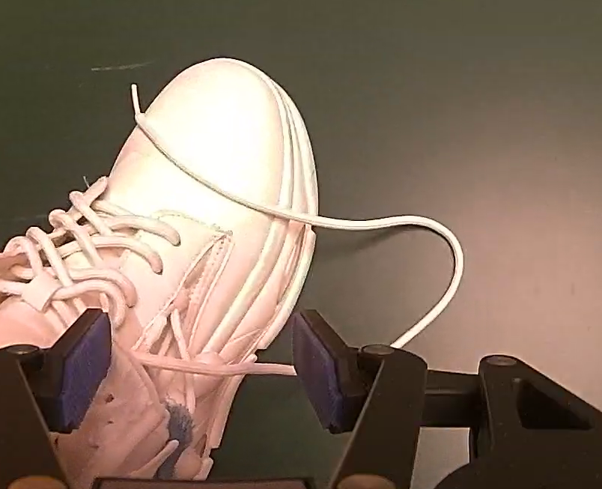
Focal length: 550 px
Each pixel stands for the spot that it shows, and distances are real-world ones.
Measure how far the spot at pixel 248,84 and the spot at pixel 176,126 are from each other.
About 4.5 cm.

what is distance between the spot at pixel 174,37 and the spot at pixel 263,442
About 27.7 cm.

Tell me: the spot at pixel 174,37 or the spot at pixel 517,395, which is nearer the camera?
The spot at pixel 517,395.

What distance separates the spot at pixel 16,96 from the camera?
About 38.7 cm.

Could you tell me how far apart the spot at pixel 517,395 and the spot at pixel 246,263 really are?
About 18.4 cm.

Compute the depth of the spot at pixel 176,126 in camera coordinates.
About 26.2 cm.

